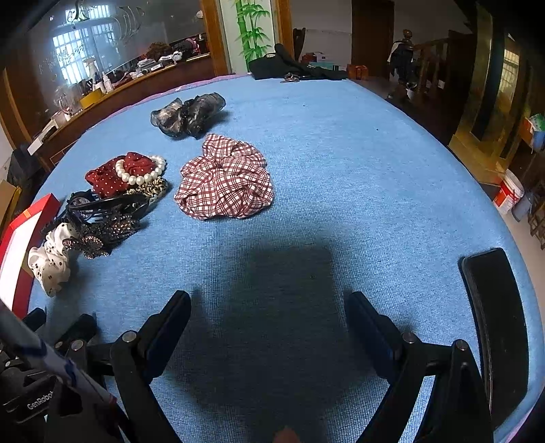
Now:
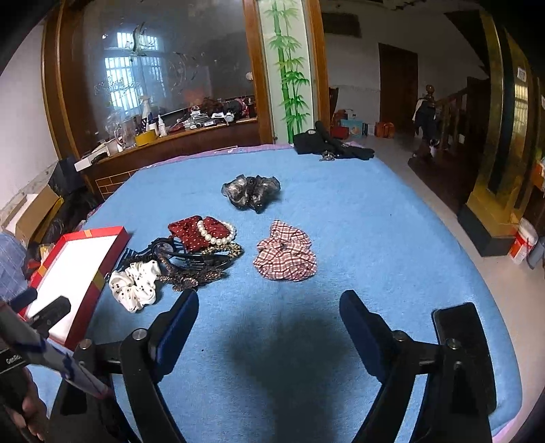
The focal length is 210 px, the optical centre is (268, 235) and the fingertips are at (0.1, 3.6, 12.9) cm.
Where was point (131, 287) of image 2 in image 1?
[46, 264]
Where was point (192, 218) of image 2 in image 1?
[113, 159]
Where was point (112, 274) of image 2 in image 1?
[30, 252]
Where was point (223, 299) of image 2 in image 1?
[138, 260]
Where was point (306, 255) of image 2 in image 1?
[254, 174]
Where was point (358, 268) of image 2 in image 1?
[341, 194]
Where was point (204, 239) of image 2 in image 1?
[121, 181]
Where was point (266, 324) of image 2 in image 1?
[196, 295]
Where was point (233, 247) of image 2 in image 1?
[156, 183]
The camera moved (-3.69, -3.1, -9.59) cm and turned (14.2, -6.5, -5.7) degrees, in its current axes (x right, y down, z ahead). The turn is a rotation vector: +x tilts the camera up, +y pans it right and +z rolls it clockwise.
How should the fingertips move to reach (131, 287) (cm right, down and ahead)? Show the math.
Match in image 1: (46, 264)
Lens distortion: too large to triangulate
Estimated depth ≈ 23.3 cm
Right of the camera ≈ -18.5 cm
Down from the camera ≈ 7.0 cm
From the fingertips = (right, down, depth) − fingertips = (-18.5, 7.0, 23.3) − (0.1, 3.6, 12.9) = (-18.6, 3.4, 10.4) cm
Between the fingers? no
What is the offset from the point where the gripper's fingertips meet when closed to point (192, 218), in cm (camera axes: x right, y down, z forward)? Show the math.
Match in image 1: (113, 159)
Lens distortion: too large to triangulate
Estimated depth ≈ 33.5 cm
Right of the camera ≈ -12.9 cm
Down from the camera ≈ -2.9 cm
From the fingertips = (right, down, depth) − fingertips = (-12.9, -2.9, 33.5) − (0.1, 3.6, 12.9) = (-13.0, -6.5, 20.6) cm
Between the fingers? no
